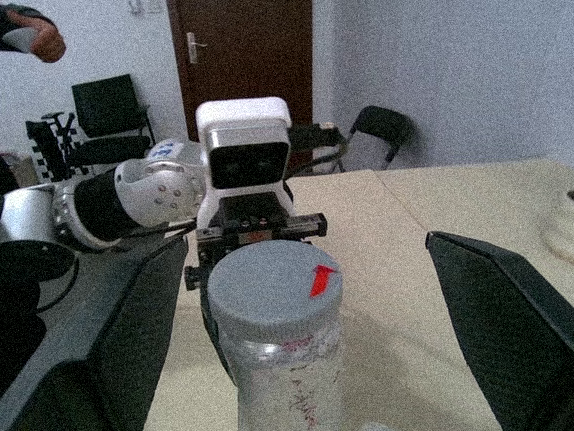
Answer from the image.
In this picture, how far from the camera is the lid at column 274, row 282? 118 millimetres.
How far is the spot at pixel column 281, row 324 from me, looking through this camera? 104 millimetres.
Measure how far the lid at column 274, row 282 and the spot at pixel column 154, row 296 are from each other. 48 millimetres.
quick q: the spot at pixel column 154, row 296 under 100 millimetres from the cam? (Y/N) Y.
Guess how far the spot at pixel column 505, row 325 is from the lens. 69 millimetres.
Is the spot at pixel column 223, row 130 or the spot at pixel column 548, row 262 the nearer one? The spot at pixel column 223, row 130.
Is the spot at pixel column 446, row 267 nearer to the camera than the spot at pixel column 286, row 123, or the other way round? The spot at pixel column 446, row 267.
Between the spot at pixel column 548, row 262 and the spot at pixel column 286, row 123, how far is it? 456 millimetres.
